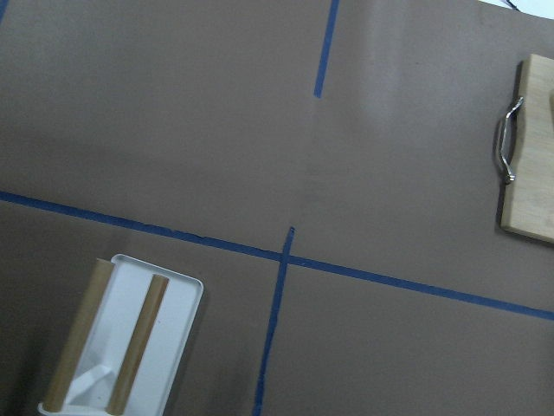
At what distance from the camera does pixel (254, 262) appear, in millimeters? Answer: Depth: 468 mm.
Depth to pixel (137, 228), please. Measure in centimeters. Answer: Estimated at 46.4 cm.
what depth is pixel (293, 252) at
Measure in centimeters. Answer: Estimated at 47.3 cm.
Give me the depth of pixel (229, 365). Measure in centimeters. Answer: Roughly 44.7 cm from the viewpoint.
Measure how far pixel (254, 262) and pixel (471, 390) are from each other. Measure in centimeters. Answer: I get 29.0 cm.
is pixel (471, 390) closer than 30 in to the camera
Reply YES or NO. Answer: YES
